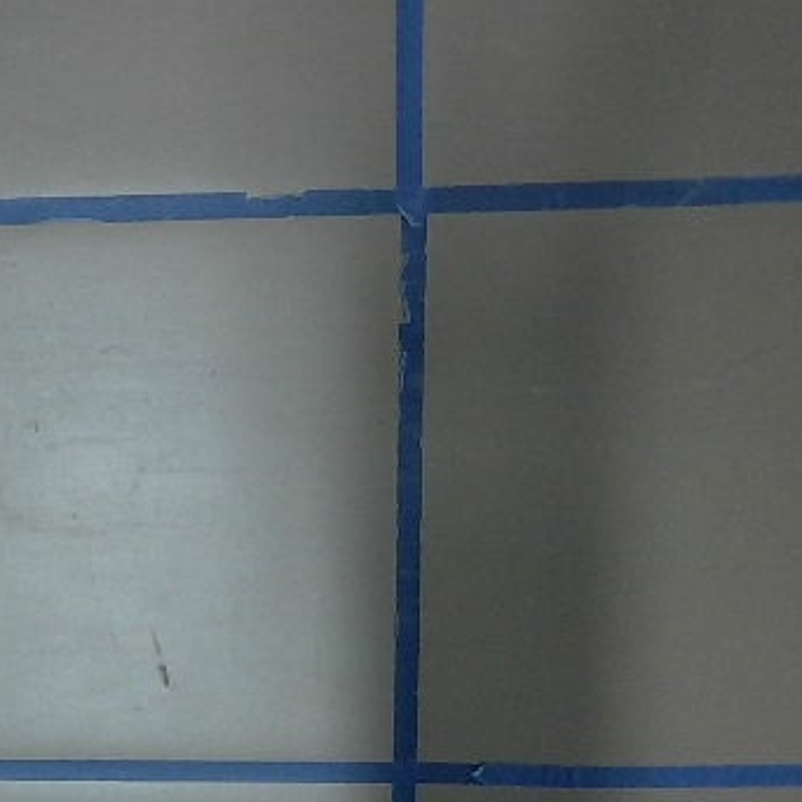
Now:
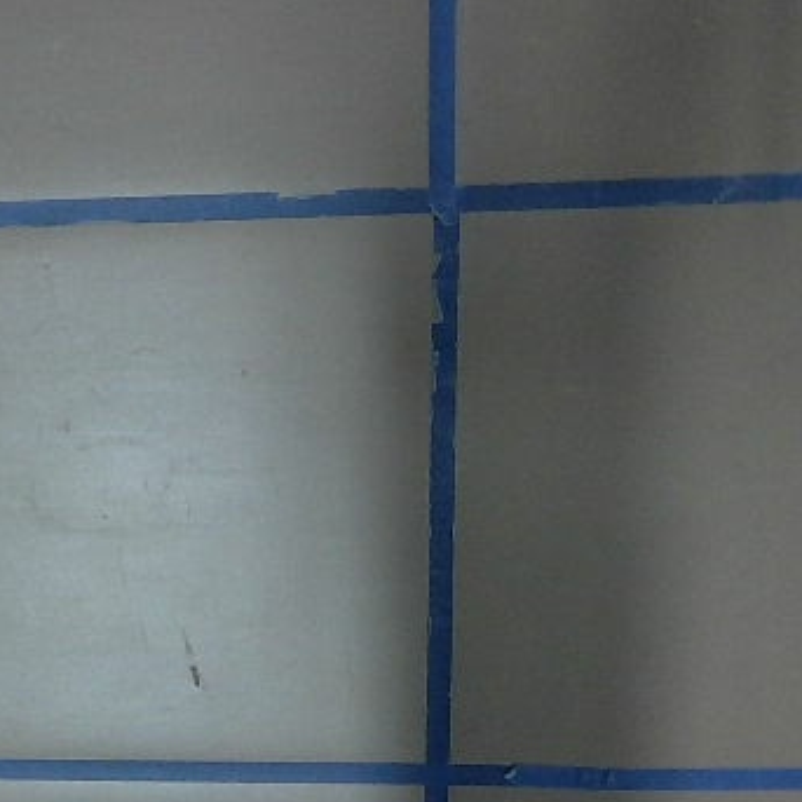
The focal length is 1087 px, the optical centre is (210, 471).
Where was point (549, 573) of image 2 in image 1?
[516, 572]
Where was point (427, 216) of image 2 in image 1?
[395, 217]
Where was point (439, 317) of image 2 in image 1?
[406, 318]
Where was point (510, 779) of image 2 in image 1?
[476, 777]
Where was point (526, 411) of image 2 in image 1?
[492, 411]
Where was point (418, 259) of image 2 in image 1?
[386, 259]
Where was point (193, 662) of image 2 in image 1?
[162, 662]
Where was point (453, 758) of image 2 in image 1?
[420, 757]
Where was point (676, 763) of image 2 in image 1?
[641, 760]
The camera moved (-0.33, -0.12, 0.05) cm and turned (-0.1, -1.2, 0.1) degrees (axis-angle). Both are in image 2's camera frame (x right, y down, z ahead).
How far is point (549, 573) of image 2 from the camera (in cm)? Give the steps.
Same point in image 1: (516, 572)
Lens distortion: small
With the camera's turn undone = (516, 572) rotated by (0.1, 1.2, -0.1) degrees = (541, 570)
Parallax in x = 541 − 549 = -8 px, too small to triangulate
Depth ≈ 44.1 cm
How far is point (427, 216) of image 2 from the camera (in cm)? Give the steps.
Same point in image 1: (395, 217)
Lens distortion: small
With the camera's turn undone = (395, 217) rotated by (0.1, 1.2, -0.1) degrees = (418, 214)
Parallax in x = 418 − 427 = -9 px, too small to triangulate
Depth ≈ 41.4 cm
